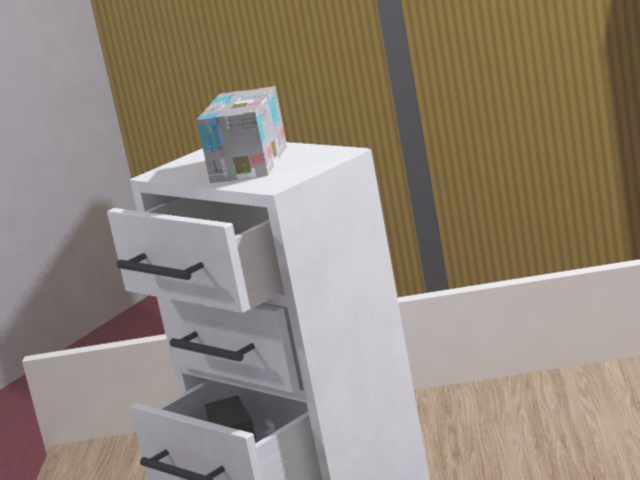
Query: depth from camera for the box near 242,134
[feet]
Result: 5.9
Query: depth from camera for the spot at 387,451
[feet]
Result: 6.3
Query: depth from camera for the spot at 168,295
[feet]
Result: 6.0
Query: depth from camera for the spot at 150,477
[feet]
Result: 6.3
Query: depth from camera for the spot at 566,256
[feet]
Result: 15.3
